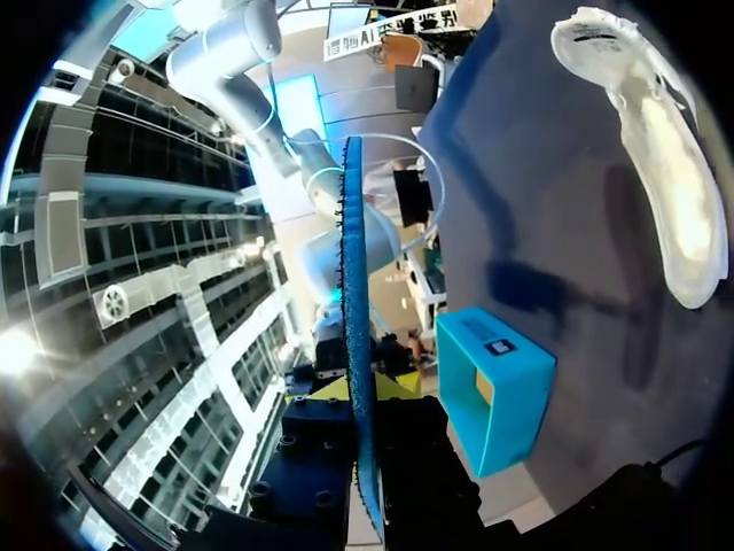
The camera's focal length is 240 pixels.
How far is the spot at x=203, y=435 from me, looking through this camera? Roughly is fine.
126 inches.
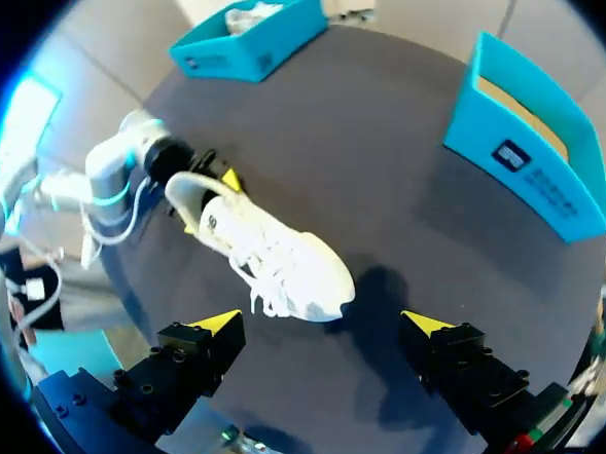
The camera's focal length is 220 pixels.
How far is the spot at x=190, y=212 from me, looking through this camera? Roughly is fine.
11 inches.
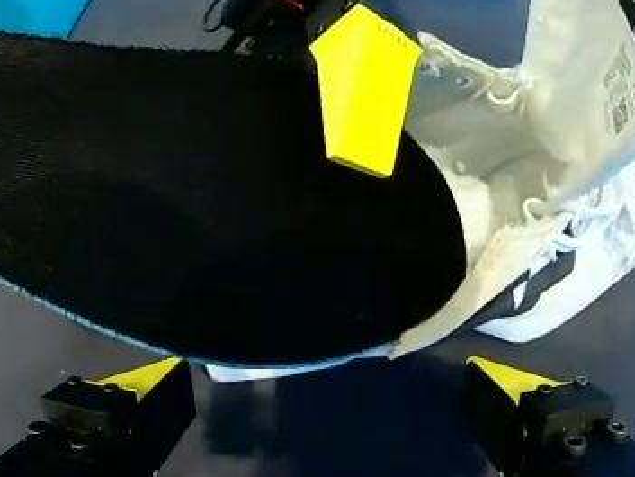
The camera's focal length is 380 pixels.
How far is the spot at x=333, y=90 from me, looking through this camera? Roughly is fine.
3 inches.
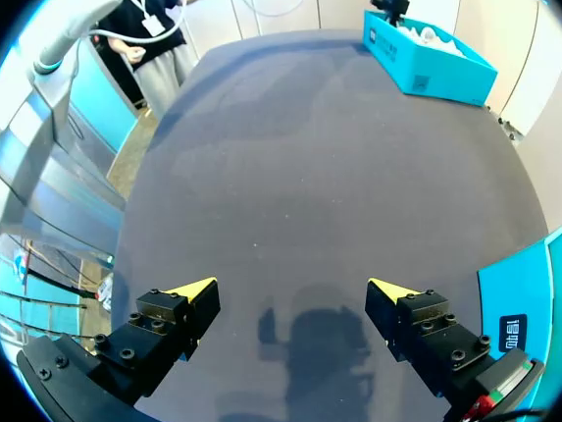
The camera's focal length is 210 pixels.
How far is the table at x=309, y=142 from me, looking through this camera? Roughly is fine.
13 inches.
